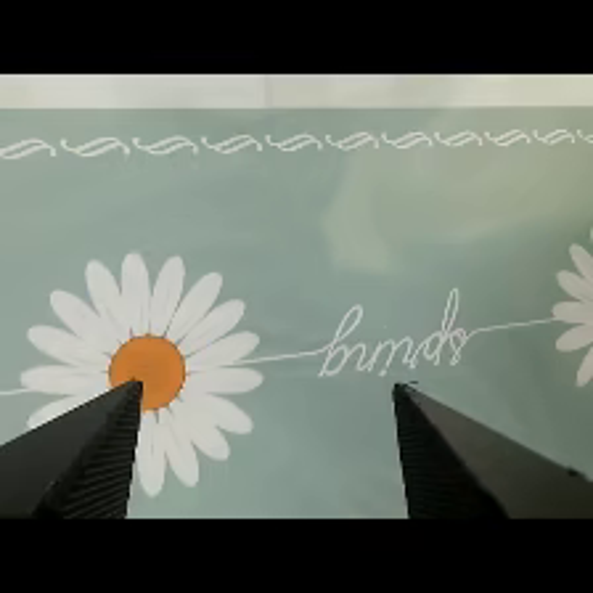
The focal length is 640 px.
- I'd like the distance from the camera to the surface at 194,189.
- 33.0 centimeters
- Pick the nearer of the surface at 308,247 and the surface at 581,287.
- the surface at 308,247
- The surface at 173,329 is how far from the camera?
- 32.6 centimeters
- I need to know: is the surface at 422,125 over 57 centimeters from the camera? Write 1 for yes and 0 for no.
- 0
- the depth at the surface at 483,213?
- 38.6 centimeters
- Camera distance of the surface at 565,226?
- 40.5 centimeters
